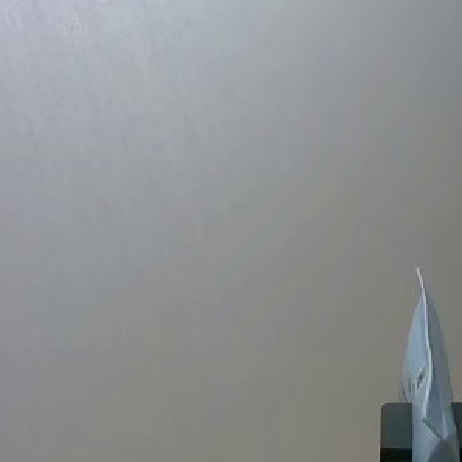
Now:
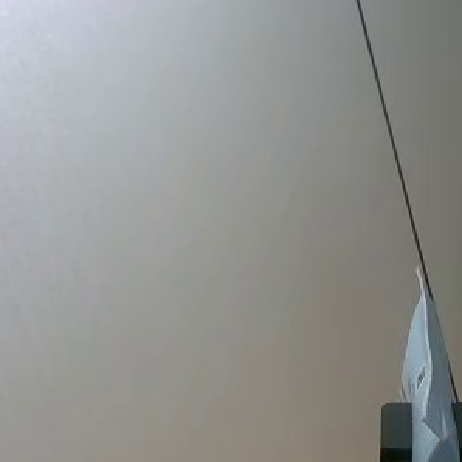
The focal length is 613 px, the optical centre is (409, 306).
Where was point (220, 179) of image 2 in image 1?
[457, 125]
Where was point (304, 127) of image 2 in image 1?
out of view
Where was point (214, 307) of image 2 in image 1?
[449, 259]
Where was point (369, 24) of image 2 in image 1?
out of view
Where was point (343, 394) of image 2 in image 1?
out of view
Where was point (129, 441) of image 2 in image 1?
[370, 390]
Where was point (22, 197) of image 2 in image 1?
[279, 144]
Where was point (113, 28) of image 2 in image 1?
out of view
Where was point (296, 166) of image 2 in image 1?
out of view
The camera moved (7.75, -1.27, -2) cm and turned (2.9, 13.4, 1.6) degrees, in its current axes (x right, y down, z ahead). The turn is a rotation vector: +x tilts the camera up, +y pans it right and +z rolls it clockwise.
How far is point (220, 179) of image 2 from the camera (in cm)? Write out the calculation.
Match in image 1: (457, 125)
Lens distortion: small
Without the rotation = (457, 125) rotated by (-2.9, -13.4, -1.6) degrees = (308, 158)
Shift in x = 308 - 220 = 88 px
Pixels from centre = 308 - 409 = -101 px
Depth = (focal length × move right - pixels from centre × move ahead) / shift = (613 × 7.75 - (-101) × (-2)) / 88 = (4750.75 - 202) / 88 = 4548.75 / 88 = 51.7 cm
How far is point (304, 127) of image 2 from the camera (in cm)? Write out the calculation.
Match in image 1: out of view, so can't triangulate
Depth by eye ≈ 56.7 cm
